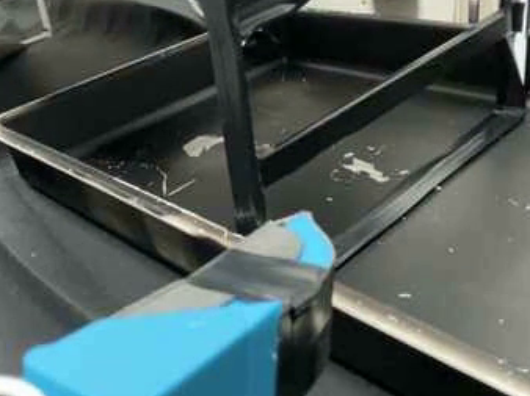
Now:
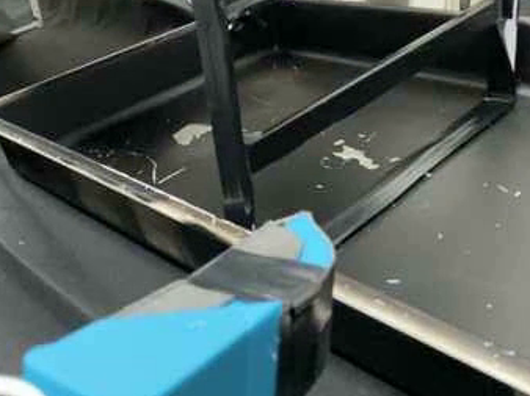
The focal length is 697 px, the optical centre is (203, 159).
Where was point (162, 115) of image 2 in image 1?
[173, 126]
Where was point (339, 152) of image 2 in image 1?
[349, 165]
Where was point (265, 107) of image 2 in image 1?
[275, 119]
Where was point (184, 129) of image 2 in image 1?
[194, 140]
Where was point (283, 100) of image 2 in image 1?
[293, 113]
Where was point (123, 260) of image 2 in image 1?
[134, 272]
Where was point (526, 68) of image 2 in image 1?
out of view
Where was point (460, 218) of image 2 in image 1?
[471, 232]
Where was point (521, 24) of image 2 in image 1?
out of view
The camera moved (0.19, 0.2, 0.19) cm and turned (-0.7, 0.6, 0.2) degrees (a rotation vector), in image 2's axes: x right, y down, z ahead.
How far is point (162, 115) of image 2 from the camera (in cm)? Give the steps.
Match in image 1: (173, 126)
Lens distortion: small
With the camera's turn undone = (173, 126) rotated by (0.7, -0.6, -0.2) degrees = (166, 118)
Shift in x = 166 - 162 = 4 px, too small to triangulate
Depth by eye ≈ 46.7 cm
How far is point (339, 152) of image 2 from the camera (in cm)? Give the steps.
Match in image 1: (349, 165)
Lens distortion: small
With the camera's turn undone = (349, 165) rotated by (0.7, -0.6, -0.2) degrees = (341, 156)
Shift in y = 156 - 152 = 4 px, too small to triangulate
Depth by eye ≈ 38.5 cm
